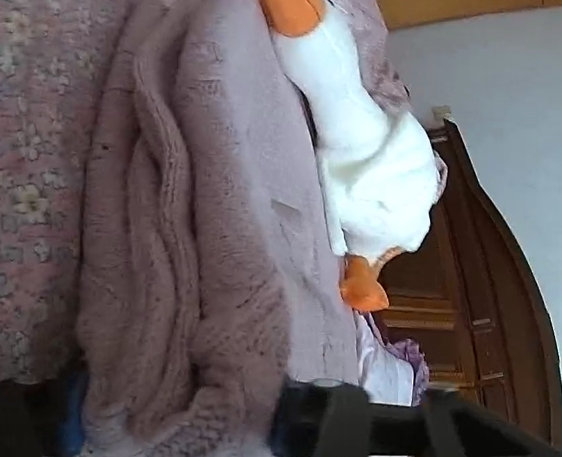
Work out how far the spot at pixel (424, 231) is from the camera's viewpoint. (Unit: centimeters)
127.9 centimeters
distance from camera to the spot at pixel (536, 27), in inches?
105.3 inches
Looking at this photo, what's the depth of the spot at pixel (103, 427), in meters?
0.115 meters
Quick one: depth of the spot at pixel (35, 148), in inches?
5.2 inches
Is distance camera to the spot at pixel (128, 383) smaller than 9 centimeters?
No
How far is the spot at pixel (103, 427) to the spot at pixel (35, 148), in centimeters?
7.8 centimeters
